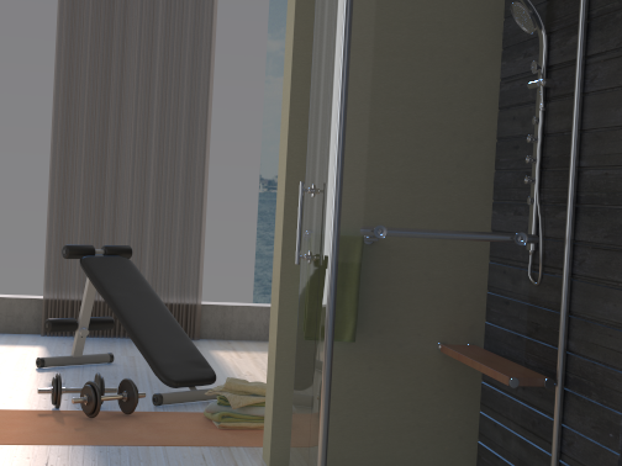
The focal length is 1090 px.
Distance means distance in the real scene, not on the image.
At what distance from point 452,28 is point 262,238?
3586 cm

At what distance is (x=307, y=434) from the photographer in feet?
12.5

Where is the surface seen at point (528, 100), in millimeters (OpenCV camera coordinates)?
(736, -448, 3675)

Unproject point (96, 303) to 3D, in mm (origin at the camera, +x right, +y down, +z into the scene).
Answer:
(-1542, 511, 7938)

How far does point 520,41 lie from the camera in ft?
12.0

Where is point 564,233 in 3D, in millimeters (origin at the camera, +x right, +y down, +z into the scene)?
(867, 2, 3720)

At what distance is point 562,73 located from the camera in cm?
369

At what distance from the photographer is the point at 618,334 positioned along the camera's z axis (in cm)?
338

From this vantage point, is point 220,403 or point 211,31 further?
point 211,31

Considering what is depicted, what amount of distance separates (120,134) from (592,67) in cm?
484

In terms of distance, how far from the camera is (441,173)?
3.63m

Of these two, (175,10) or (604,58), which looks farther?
(175,10)

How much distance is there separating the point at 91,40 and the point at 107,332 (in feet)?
6.87

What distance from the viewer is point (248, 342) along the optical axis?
8127 millimetres

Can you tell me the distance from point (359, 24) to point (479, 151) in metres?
0.58

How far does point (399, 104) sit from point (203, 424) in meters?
2.23

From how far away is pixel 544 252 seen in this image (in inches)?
146

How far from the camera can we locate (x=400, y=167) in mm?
3604

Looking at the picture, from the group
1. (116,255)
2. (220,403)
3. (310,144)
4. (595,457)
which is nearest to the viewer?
(595,457)

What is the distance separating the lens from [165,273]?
7988 millimetres

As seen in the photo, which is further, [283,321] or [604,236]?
[283,321]

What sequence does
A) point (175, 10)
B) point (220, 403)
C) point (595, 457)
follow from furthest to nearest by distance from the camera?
point (175, 10)
point (220, 403)
point (595, 457)

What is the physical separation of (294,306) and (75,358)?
8.66ft
